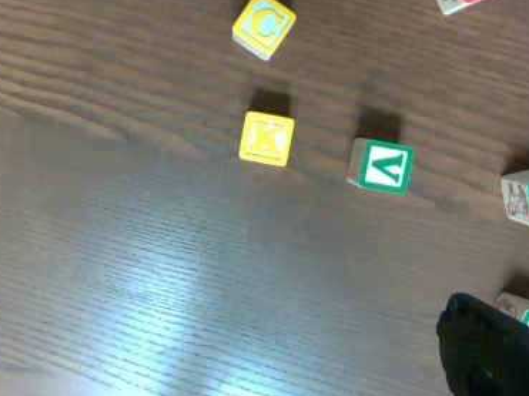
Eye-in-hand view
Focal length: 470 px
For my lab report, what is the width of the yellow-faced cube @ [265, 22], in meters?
about 0.030 meters

